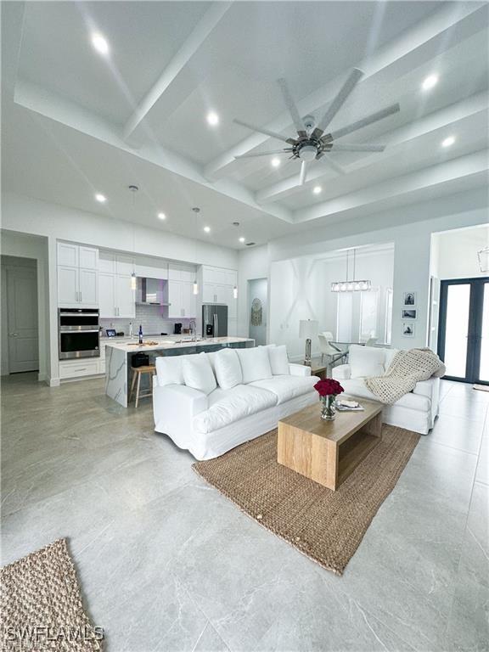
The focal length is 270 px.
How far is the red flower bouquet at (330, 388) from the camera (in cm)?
248.0
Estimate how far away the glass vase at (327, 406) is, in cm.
252.5
